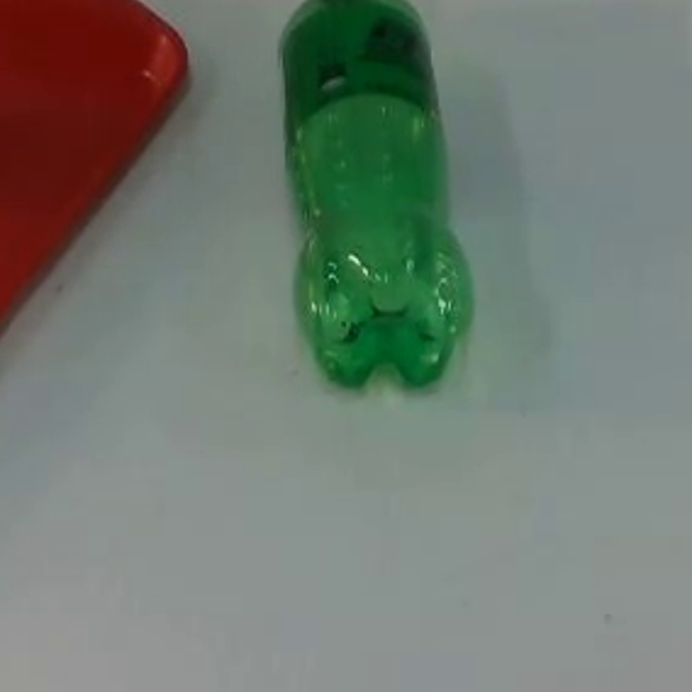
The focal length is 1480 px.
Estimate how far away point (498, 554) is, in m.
0.466
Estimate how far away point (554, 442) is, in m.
0.495
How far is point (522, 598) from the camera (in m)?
0.454
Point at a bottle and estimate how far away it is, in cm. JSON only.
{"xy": [386, 298], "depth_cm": 47.8}
